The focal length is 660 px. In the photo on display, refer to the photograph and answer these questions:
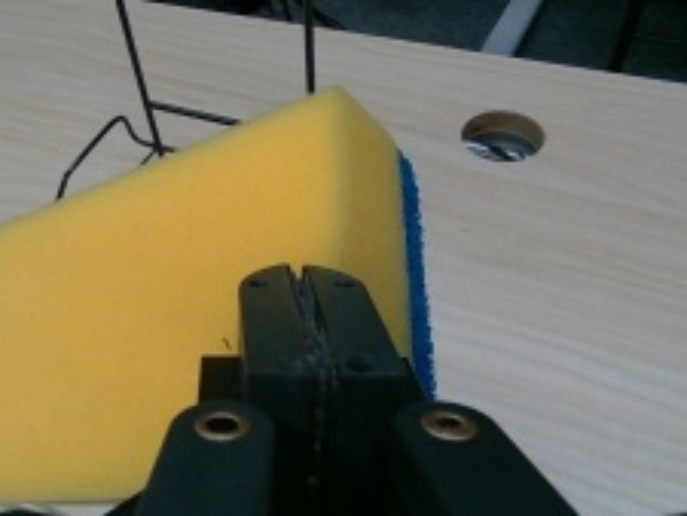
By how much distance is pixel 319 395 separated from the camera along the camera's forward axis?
0.261ft

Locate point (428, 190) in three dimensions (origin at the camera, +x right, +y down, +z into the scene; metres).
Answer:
(0.049, -0.040, 0.413)

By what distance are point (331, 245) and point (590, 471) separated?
22.6 centimetres

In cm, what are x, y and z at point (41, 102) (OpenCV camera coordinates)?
(-23.6, -12.3, 49.3)

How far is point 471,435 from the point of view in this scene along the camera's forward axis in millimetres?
73

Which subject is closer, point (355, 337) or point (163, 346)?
point (355, 337)

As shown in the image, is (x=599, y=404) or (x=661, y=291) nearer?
(x=599, y=404)

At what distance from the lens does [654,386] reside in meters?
0.327

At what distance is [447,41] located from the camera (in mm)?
1644

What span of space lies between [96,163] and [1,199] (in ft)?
0.226

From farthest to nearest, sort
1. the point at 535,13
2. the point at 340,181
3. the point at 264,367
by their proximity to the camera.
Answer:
the point at 535,13 → the point at 340,181 → the point at 264,367

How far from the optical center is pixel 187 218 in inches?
5.78

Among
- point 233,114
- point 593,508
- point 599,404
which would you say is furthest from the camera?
point 233,114

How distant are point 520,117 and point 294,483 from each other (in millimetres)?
412

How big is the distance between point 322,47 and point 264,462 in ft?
1.602

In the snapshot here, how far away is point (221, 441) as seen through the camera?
6.9 centimetres

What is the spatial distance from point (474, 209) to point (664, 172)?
110 millimetres

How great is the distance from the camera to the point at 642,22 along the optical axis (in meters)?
1.638

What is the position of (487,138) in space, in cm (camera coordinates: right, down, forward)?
(9.2, -7.8, 46.0)

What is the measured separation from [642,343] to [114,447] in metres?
0.282

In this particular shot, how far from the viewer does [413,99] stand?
471mm

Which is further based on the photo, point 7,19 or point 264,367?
point 7,19

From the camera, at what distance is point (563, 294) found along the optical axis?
1.184 ft
